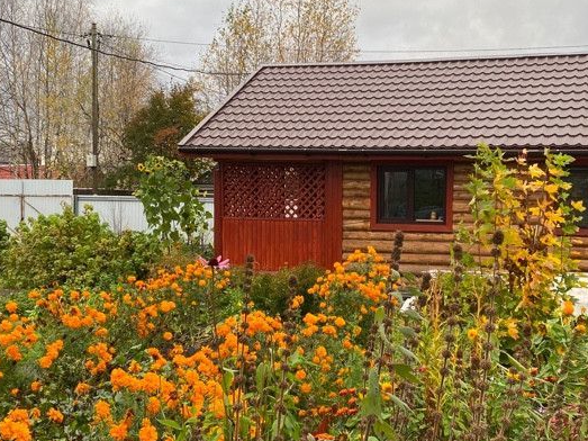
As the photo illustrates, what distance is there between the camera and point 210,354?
10.4 feet

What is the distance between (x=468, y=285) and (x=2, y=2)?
1244 inches

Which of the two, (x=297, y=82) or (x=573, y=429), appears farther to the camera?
(x=297, y=82)

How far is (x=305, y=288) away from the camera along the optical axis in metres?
7.77

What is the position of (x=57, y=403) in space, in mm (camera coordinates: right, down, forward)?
(-1239, 963, 3668)

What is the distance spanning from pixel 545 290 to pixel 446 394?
189 cm

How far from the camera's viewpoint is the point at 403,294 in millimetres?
7848

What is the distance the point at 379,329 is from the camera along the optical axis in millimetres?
1485

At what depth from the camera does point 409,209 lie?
11123 mm

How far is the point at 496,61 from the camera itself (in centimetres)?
1291

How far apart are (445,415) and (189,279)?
3303 mm

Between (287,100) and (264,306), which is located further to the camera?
(287,100)

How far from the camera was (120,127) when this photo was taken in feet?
109

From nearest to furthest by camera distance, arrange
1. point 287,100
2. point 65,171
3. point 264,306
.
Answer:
point 264,306 → point 287,100 → point 65,171

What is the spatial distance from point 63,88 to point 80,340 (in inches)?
1188

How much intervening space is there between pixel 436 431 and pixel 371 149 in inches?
371

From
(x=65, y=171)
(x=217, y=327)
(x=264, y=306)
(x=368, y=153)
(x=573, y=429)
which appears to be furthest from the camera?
(x=65, y=171)

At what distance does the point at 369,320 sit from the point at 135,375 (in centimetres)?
217

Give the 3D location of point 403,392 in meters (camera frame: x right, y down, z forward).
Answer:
(0.30, 0.46, 1.84)

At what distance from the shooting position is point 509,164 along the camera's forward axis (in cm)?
997

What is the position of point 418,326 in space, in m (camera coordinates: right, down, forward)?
(0.46, 0.39, 2.53)

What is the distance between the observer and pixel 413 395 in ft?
7.30

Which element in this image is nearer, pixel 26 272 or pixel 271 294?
pixel 271 294
